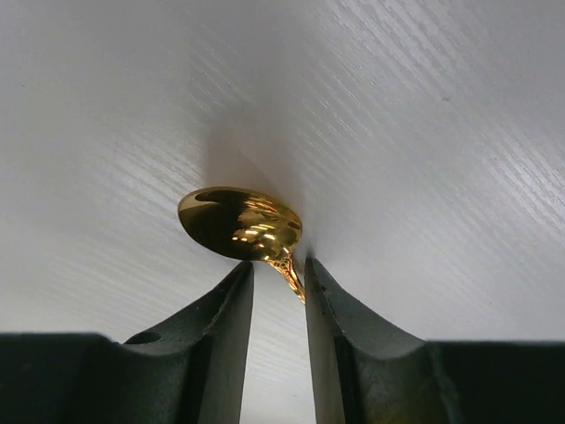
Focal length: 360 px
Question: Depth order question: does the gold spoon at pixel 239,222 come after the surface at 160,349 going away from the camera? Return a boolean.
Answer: True

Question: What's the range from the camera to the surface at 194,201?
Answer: I'd say 12.2 centimeters.

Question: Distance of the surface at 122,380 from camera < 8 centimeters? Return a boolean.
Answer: True

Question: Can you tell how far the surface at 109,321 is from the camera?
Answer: It's about 16.9 centimeters away.

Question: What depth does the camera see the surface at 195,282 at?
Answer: Looks like 15.4 centimeters.

